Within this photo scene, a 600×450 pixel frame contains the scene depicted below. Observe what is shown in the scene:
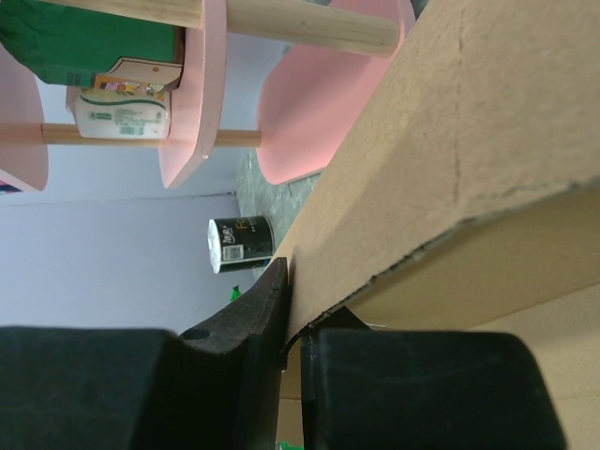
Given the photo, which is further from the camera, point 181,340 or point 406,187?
point 406,187

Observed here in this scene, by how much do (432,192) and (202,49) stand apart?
24.4 centimetres

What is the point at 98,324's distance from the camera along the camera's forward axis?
0.699 meters

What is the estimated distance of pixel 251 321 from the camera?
0.283 feet

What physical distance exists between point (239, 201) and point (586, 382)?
29.75 inches

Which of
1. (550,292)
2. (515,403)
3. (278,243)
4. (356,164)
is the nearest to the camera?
(515,403)

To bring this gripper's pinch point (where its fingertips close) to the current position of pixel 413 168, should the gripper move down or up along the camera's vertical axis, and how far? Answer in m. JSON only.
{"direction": "up", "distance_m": 0.028}

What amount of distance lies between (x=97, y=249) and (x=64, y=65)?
1.894 ft

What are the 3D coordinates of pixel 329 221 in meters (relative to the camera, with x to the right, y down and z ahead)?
(0.007, 0.000, 0.107)

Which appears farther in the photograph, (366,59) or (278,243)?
(278,243)

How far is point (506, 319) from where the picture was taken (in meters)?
0.261

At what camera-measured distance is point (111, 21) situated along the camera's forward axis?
0.273 m

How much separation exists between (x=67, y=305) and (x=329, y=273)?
0.778 meters

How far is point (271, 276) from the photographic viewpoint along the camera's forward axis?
0.406 ft

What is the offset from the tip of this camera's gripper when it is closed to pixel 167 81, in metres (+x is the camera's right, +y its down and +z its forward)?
(-0.120, -0.146, 0.179)

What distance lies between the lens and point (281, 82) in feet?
1.783

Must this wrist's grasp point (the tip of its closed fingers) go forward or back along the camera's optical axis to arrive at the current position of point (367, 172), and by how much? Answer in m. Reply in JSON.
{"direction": "back", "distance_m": 0.057}

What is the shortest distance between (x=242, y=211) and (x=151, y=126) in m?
0.459

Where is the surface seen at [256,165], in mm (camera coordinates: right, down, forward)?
(-104, -118, 758)

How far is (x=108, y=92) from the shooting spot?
38.0 cm

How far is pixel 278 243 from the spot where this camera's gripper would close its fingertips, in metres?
0.521

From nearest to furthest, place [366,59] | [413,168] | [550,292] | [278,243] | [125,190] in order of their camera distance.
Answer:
[413,168] < [550,292] < [366,59] < [278,243] < [125,190]

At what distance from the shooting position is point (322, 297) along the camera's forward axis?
8.8cm

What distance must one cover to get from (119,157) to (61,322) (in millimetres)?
332

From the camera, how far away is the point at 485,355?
0.032m

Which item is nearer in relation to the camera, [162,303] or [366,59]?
[366,59]

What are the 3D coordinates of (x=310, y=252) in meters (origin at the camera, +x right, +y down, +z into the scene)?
(0.001, 0.009, 0.114)
